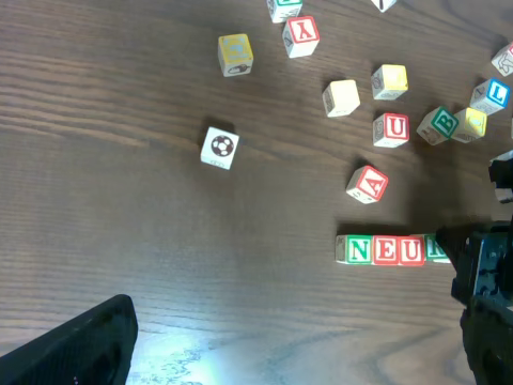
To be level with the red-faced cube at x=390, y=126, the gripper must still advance 31.1cm.
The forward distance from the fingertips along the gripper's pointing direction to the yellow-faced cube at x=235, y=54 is 31.1cm.
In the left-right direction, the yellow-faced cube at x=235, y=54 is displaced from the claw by 6.3cm to the left.
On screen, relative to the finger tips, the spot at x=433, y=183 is higher.
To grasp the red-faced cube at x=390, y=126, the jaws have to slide right.
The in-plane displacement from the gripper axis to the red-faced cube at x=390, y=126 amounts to 10.5cm to the right and 3.2cm down.
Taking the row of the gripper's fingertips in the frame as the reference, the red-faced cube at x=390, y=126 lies above it.
